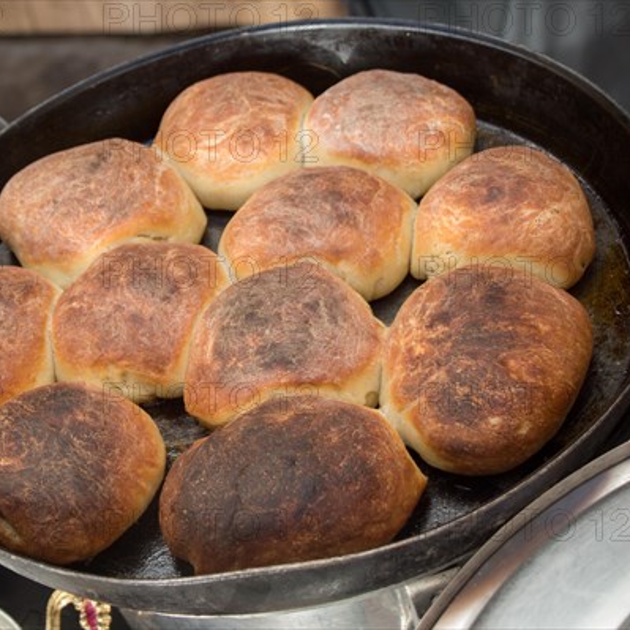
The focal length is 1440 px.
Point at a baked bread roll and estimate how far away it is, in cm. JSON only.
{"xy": [289, 488], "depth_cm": 56.4}
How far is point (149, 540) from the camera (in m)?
0.617
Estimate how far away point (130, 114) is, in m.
0.784
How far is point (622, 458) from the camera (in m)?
0.511
